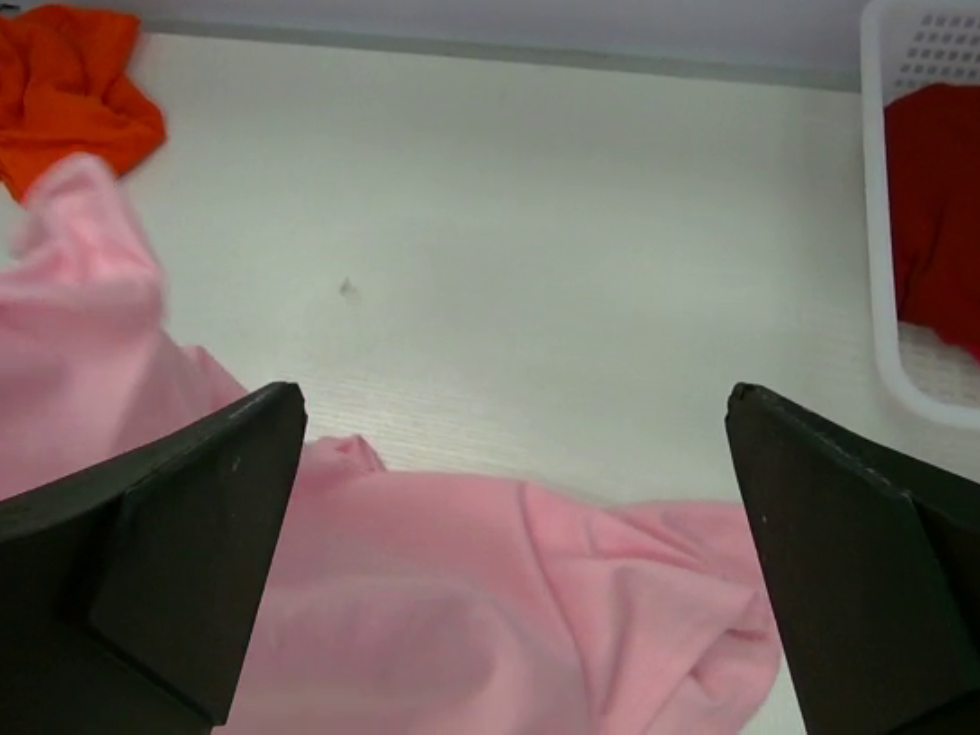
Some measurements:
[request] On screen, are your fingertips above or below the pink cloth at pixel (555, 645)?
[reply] above
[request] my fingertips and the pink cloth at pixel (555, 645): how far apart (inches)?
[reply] approx 13.5 in
